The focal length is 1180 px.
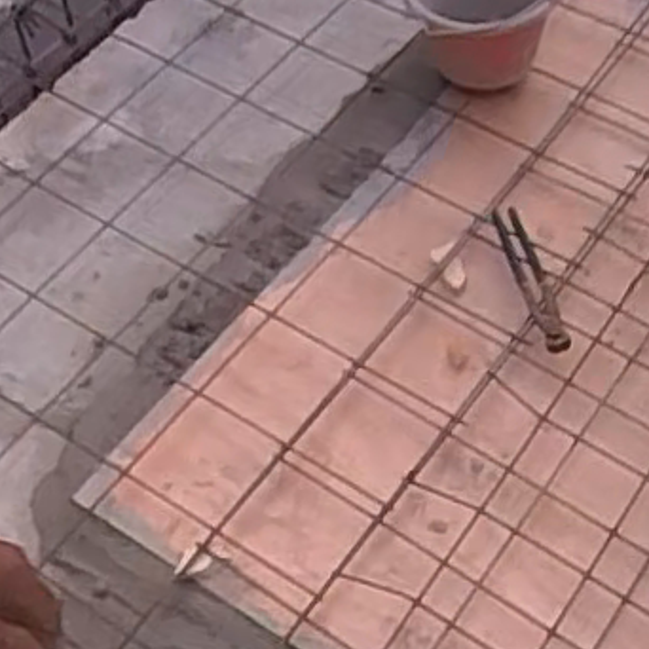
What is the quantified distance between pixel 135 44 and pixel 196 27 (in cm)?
10.6

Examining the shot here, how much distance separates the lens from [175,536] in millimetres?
1460

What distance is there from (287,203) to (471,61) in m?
0.358

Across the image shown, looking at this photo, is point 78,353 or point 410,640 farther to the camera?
point 78,353

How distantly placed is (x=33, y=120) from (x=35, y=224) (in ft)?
0.700

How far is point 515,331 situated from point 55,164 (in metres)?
0.788

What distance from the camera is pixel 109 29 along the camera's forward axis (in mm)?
2091

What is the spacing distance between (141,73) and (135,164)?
0.208m

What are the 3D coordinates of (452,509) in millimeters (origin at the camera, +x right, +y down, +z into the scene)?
(161, 233, 1461)

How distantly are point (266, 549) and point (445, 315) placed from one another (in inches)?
16.47

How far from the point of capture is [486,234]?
5.610ft

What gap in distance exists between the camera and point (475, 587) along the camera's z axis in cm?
139.7

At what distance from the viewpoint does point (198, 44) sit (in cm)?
201.6

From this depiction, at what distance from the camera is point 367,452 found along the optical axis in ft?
4.992

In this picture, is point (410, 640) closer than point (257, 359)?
Yes

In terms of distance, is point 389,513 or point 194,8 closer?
point 389,513

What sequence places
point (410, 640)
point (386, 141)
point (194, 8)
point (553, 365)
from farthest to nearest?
1. point (194, 8)
2. point (386, 141)
3. point (553, 365)
4. point (410, 640)

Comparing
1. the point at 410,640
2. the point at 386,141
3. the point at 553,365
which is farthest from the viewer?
the point at 386,141

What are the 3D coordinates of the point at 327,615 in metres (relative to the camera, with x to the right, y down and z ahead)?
(0.003, 0.349, 1.397)

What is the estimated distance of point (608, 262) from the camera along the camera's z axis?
167.2 cm

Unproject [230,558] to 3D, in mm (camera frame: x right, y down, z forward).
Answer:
(-115, 287, 1441)

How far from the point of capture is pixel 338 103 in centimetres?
189.5

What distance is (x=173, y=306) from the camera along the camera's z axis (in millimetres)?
1722
